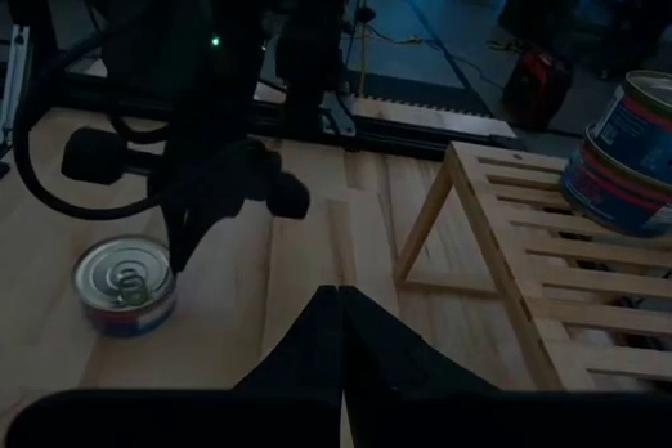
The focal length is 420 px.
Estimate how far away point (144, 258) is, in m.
0.37
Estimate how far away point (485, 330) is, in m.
0.42
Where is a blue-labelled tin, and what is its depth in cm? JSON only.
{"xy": [637, 205], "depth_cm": 26.9}
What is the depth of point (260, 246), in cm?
46.0
